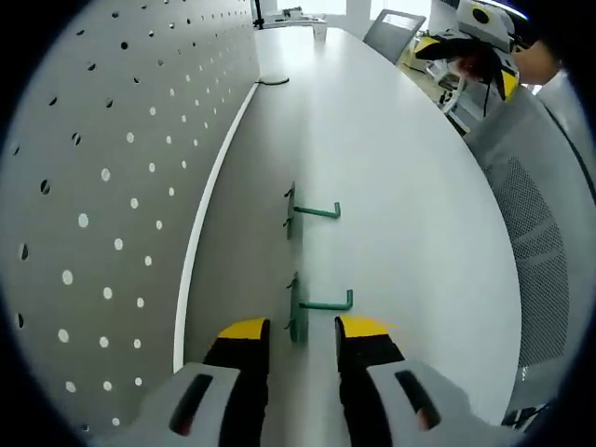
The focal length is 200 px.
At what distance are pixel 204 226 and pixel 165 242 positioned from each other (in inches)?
1.94

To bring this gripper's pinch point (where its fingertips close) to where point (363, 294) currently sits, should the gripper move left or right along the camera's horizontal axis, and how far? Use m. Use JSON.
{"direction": "right", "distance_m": 0.048}

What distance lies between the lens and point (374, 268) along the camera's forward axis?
0.452ft

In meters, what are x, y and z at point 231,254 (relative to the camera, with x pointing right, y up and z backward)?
(-0.053, -0.021, -0.145)

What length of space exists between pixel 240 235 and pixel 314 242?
0.192 ft

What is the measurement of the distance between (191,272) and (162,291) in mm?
36

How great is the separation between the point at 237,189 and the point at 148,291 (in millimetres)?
117

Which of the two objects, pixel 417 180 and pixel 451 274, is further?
pixel 417 180

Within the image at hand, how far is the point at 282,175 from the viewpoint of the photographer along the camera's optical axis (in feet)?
0.59

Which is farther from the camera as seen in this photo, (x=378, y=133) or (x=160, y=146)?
(x=378, y=133)

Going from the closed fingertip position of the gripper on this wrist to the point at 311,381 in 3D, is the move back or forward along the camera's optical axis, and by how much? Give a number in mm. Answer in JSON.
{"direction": "back", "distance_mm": 21}

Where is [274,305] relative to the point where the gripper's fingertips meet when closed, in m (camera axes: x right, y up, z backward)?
(-0.016, -0.004, -0.004)

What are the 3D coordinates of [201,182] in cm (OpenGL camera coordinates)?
(-8.8, 4.1, -15.7)

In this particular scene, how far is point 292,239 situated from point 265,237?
2.1 cm

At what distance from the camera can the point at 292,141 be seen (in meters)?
0.20

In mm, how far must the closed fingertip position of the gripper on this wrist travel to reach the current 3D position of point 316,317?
17

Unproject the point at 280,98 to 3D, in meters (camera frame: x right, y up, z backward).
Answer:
(-0.030, 0.198, -0.254)

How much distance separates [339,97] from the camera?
253mm

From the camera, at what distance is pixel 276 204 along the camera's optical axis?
16.4cm

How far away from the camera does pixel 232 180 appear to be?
17.9 cm

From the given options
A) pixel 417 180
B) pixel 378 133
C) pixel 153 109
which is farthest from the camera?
pixel 378 133

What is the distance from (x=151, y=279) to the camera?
92 millimetres

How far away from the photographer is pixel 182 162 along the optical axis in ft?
0.40

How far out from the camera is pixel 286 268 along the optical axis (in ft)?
0.46

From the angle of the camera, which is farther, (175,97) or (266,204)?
(266,204)

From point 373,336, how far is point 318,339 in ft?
0.16

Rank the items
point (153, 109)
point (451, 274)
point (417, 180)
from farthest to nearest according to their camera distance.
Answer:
point (417, 180)
point (451, 274)
point (153, 109)
